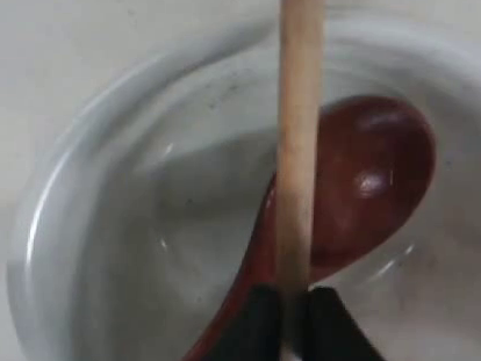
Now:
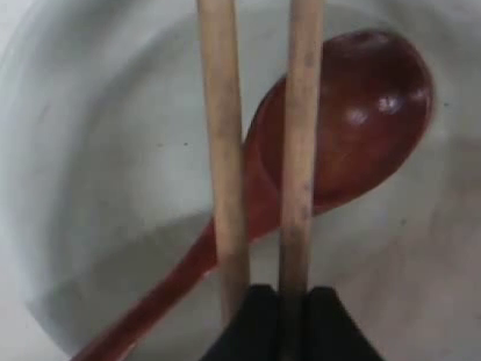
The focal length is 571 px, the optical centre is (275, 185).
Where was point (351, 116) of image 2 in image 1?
[362, 183]
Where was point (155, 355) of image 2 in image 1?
out of view
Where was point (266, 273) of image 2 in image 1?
hidden
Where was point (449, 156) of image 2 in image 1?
[446, 205]
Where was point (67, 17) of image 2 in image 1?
[97, 129]
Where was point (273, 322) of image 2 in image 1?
on the gripper
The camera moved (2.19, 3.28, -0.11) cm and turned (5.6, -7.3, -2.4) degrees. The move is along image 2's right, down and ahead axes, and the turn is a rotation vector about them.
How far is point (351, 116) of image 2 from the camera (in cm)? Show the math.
Match in image 1: (362, 183)
Lens distortion: small
With the camera's turn undone = (362, 183) rotated by (-5.6, 7.3, 2.4) degrees = (438, 245)
Parallax in y = 245 - 116 = 129 px
Pixels from centre = 245 - 185 = 60 px
Depth = (focal length * move down - pixels from centre * move ahead) / parallax = (571 * 3.28 - 60 * (-0.11)) / 129 = (1872.88 - (-6.6)) / 129 = 1879.48 / 129 = 14.6 cm
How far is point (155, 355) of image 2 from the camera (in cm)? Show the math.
Match in image 1: out of view, so can't triangulate
Depth by eye: about 15.2 cm
